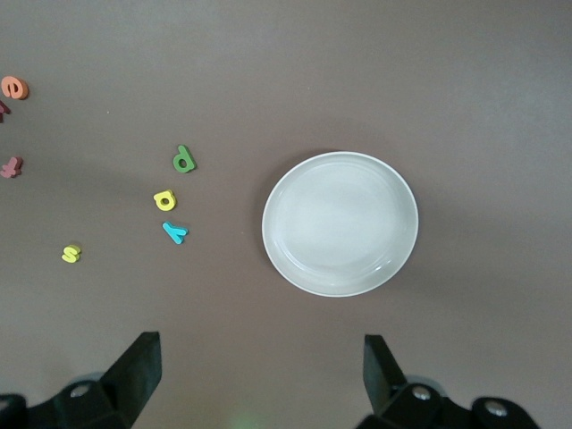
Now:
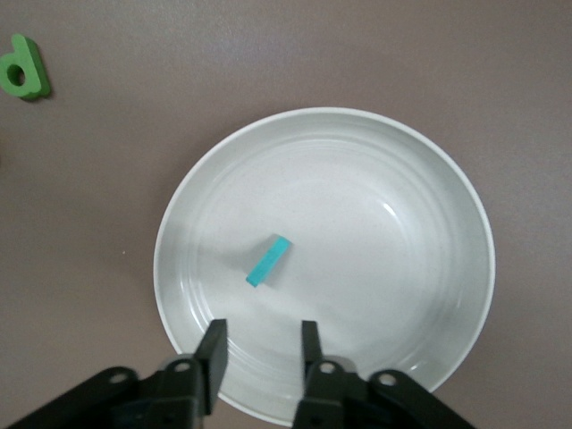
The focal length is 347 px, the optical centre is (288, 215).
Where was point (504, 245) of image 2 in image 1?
[425, 194]
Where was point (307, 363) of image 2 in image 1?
on the gripper
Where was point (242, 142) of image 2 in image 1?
[291, 175]
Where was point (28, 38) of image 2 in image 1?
[185, 146]
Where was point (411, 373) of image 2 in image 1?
[389, 263]
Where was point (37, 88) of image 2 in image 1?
[192, 167]
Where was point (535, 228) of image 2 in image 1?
[439, 183]
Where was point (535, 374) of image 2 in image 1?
[454, 253]
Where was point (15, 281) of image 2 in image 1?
[194, 256]
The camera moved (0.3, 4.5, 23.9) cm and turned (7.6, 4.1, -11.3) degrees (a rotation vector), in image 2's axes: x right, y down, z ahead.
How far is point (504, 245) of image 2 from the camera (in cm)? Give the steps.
Match in image 1: (425, 194)
Lens distortion: small
With the camera's turn undone = (425, 194) rotated by (-7.6, -4.1, 11.3) degrees = (395, 264)
Shift in x = 395 − 504 = -109 px
Pixels from centre = 395 − 288 = 107 px
Depth = (focal length × move right − pixels from centre × move ahead) ÷ shift = (347 × 0.3 − 107 × 23.9) ÷ (-109) = (104.1 − 2557.3) ÷ (-109) = -2453.2 ÷ (-109) = 22.5 cm
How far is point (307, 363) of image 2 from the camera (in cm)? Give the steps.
Match in image 1: it moves with the camera, so can't triangulate
Depth by eye ≈ 12.4 cm
